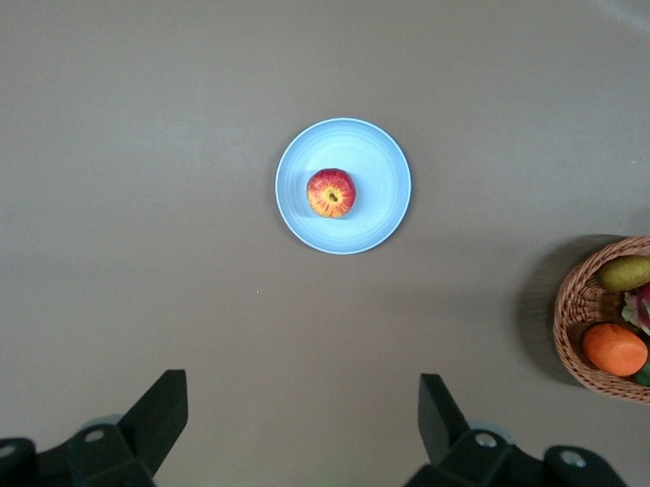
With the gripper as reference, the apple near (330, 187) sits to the right.
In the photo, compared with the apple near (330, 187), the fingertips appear lower.
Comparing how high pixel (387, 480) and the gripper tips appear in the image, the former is lower.
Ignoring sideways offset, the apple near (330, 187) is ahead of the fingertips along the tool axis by 15 in.
